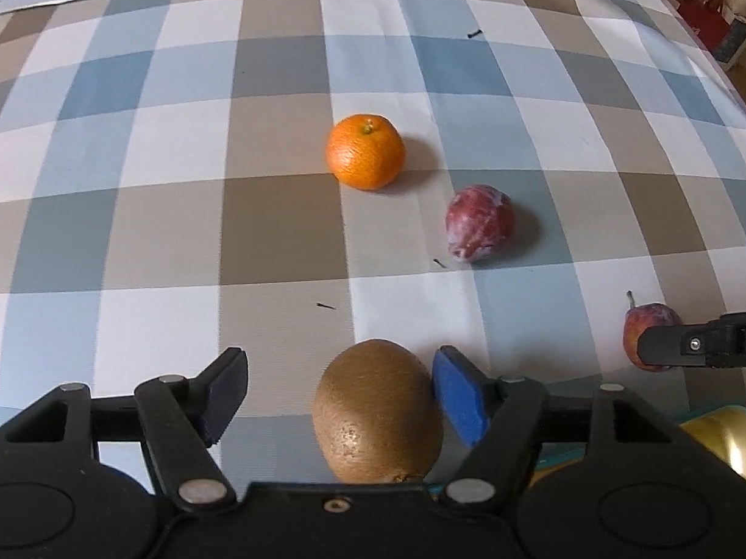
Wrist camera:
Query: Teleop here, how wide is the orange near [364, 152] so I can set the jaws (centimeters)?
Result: 4.1 cm
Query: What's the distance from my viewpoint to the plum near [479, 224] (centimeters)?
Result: 20.7 cm
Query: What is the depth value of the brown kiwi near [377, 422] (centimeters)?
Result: 13.6 cm
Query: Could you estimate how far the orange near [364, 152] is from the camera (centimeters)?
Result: 22.2 cm
